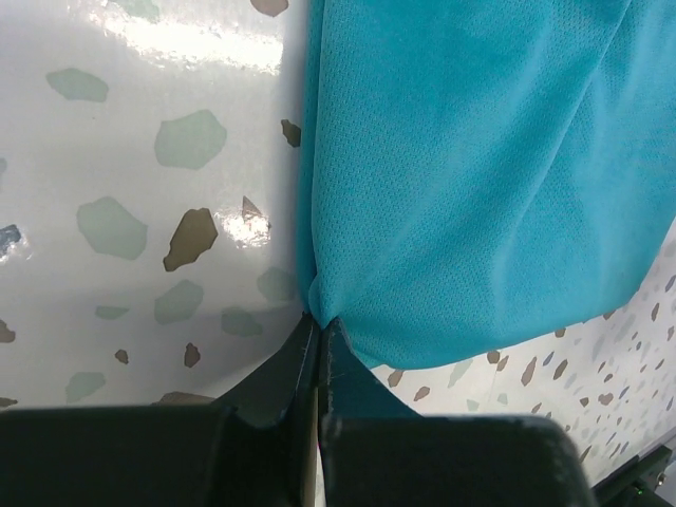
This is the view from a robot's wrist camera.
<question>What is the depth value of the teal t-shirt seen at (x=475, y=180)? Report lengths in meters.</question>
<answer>0.150 meters</answer>
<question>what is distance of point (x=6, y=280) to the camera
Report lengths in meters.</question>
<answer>0.099 meters</answer>
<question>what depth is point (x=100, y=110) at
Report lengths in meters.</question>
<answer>0.097 meters</answer>
